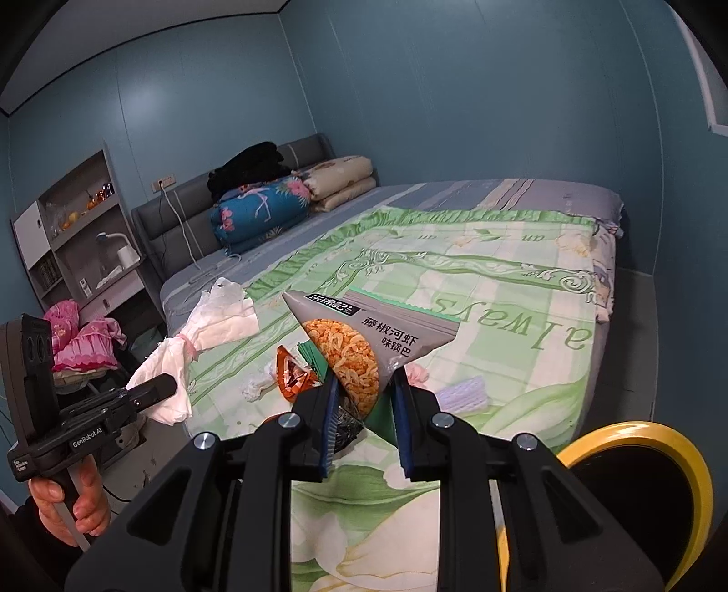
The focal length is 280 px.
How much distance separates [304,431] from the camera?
3.03 inches

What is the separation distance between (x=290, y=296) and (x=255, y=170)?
70.61 inches

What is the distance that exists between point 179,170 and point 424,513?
243.2 centimetres

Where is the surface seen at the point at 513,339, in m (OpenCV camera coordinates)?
(0.257, 0.077, 0.434)

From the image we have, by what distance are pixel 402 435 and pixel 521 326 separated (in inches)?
18.11

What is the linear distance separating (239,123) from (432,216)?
1.996 metres

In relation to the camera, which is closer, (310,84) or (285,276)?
(285,276)

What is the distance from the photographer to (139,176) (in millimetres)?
1463

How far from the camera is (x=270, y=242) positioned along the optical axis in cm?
160.2

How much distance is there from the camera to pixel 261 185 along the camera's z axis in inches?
63.30

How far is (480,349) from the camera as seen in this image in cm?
44.7

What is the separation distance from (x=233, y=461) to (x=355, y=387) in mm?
54

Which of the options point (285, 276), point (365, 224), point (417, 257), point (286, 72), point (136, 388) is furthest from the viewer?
point (286, 72)

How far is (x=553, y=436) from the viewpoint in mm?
275

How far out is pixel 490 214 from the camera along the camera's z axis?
87.9cm

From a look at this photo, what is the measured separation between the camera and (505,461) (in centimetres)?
6.3

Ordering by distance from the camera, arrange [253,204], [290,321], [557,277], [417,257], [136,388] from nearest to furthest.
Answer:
[136,388], [557,277], [290,321], [417,257], [253,204]

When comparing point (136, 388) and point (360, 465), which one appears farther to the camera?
point (360, 465)

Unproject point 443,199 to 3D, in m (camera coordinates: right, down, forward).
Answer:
(0.403, -0.498, 1.350)

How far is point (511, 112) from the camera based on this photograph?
1.166 metres

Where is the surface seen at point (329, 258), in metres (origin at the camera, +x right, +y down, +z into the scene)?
(-0.137, -0.140, 1.046)

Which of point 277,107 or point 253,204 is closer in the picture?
point 253,204

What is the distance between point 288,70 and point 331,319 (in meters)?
3.001
